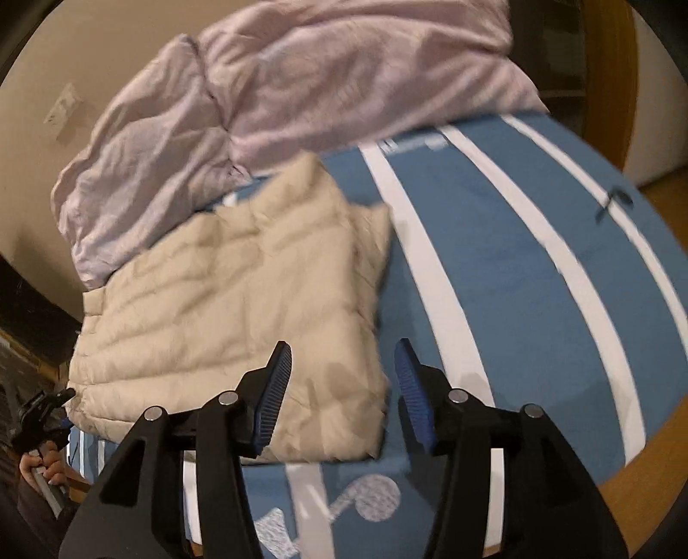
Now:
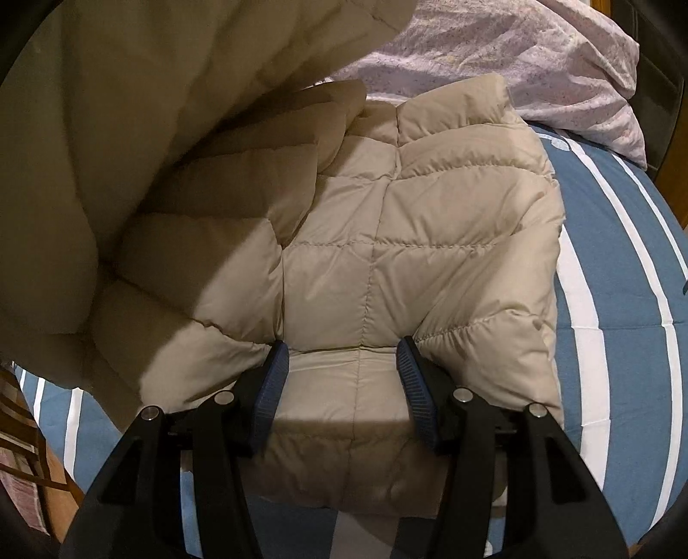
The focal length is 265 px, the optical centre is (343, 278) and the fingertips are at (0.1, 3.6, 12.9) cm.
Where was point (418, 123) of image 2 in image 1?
[265, 213]
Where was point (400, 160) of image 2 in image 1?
[258, 248]
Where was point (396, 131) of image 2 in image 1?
[253, 222]
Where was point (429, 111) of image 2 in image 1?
[269, 202]
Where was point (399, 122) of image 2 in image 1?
[253, 215]
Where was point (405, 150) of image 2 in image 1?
[260, 238]
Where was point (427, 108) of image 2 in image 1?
[268, 201]
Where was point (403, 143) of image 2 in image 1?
[259, 231]
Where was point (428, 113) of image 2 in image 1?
[269, 204]
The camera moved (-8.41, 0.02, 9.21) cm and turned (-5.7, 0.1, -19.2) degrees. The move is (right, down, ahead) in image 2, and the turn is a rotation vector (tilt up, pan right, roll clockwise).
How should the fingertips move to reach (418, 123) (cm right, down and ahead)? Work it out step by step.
Same point in image 1: (265, 213)
Lens distortion: too large to triangulate
Estimated depth ≈ 14.1 cm
Right of the camera ≈ 4.7 cm
Down from the camera ≈ -9.8 cm
Offset = (right, down, depth) - fingertips = (4.7, -9.8, 14.1) - (0.1, 3.6, 12.9) = (4.6, -13.4, 1.2) cm
Between the fingers? no
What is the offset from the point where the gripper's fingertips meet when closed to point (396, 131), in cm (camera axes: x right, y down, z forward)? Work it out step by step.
Same point in image 1: (253, 222)
Lens distortion: too large to triangulate
Estimated depth ≈ 14.8 cm
Right of the camera ≈ 3.4 cm
Down from the camera ≈ -9.4 cm
Offset = (right, down, depth) - fingertips = (3.4, -9.4, 14.8) - (0.1, 3.6, 12.9) = (3.3, -13.0, 1.9) cm
Between the fingers? no
